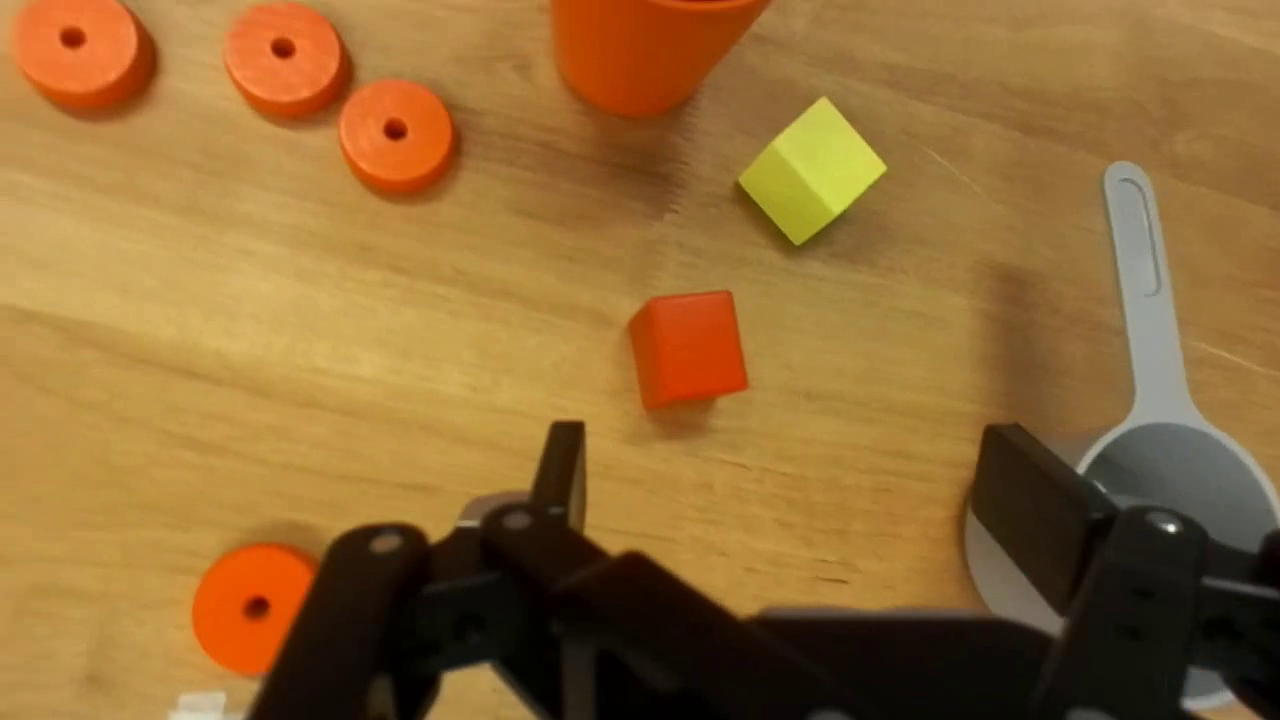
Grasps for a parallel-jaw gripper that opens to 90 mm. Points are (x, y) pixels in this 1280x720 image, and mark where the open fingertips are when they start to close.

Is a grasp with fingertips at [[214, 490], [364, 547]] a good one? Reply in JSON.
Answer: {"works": false, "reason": "slips"}

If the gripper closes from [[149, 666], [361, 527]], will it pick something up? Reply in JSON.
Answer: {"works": true}

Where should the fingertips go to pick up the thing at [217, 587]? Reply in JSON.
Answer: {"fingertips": [[172, 567], [325, 626]]}

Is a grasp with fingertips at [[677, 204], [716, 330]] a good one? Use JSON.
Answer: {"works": false, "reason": "finger_hits_object"}

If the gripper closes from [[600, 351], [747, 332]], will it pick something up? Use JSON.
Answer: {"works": true}

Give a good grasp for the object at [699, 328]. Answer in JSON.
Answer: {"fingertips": [[606, 366], [746, 346]]}

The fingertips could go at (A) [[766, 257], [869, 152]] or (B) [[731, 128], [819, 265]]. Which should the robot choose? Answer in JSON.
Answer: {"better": "A", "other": "blocked"}

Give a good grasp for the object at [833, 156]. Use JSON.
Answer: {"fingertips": [[755, 126], [840, 243]]}

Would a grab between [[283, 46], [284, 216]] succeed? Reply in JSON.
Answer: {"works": false, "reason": "misses"}

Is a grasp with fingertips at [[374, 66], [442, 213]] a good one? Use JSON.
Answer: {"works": true}

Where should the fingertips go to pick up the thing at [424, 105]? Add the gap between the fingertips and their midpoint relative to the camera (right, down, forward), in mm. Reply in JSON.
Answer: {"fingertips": [[309, 157], [483, 127]], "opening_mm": 58, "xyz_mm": [-83, -75, 249]}

